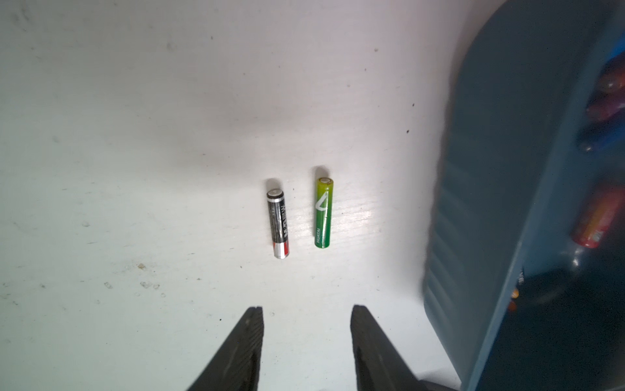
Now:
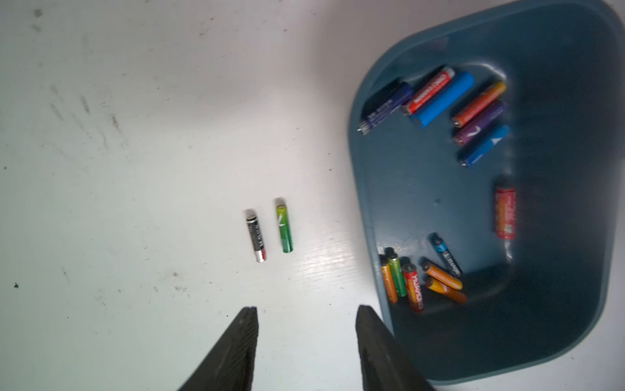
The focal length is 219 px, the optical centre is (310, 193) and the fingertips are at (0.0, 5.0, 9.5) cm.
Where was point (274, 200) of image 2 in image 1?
[313, 169]
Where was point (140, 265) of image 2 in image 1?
[78, 250]
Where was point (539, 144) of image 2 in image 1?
out of view
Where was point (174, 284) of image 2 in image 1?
[140, 280]
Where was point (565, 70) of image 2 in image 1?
out of view
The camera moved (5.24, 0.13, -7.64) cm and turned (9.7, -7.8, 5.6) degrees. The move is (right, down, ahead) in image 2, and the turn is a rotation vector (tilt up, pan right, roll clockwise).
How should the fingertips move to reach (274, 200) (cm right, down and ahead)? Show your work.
Match in image 1: (313, 169)
Lens distortion: small
Corrected for the turn = (313, 169) rotated by (-9.7, 7.8, -5.6) degrees = (342, 204)
Disparity in x = 342 − 274 = 68 px
Pixels from centre = 342 − 310 = 32 px
Depth = (focal length × move right − pixels from centre × move ahead) / disparity = (219 × 5.24 − 32 × (-7.64)) / 68 = (1147.56 − (-244.48)) / 68 = 1392.04 / 68 = 20.5 cm
Right of the camera = (x − centre x) × depth / focal length = (274 − 310) × 20.5 / 219 = -3.4 cm
Down from the camera = (y − centre y) × depth / focal length = (200 − 193) × 20.5 / 219 = 0.7 cm
Offset = (right, down, depth) − fingertips = (-3.4, 0.7, 20.5) − (0.0, 5.0, 9.5) = (-3.4, -4.3, 11.0) cm
Would the fingertips close on that exact spot? no
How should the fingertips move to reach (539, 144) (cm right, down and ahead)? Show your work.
Match in image 1: out of view, so can't triangulate
Depth ≈ 17.1 cm
Right of the camera ≈ 18.0 cm
Down from the camera ≈ -3.6 cm
Offset = (right, down, depth) − fingertips = (18.0, -3.6, 17.1) − (0.0, 5.0, 9.5) = (18.0, -8.6, 7.6) cm
Would the fingertips close on that exact spot? no
